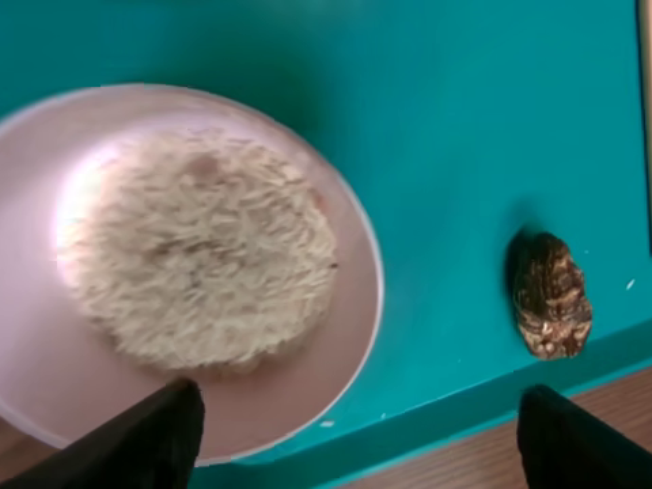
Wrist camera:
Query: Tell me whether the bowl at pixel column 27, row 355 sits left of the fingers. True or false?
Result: true
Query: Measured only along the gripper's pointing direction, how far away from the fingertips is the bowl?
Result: Still 3.6 centimetres.
